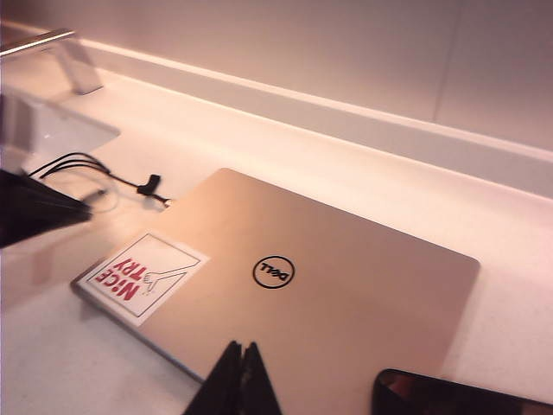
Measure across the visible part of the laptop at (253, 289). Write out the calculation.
Actual span ≈ 31.2 cm
Edge pixels: (128, 243), (443, 359)
Span in pixels = √((443 − 128)² + (359 − 243)²) = 336 px
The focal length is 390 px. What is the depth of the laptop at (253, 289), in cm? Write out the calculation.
Depth = focal length × actual span / span in pixels = 390 × 31.2 / 336 = 36.2 cm
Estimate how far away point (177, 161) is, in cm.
56.1
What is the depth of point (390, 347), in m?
0.307
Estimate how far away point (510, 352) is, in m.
0.321
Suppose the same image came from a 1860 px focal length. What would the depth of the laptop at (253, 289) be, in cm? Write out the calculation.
Depth = focal length × actual span / span in pixels = 1860 × 31.2 / 336 = 172.7 cm
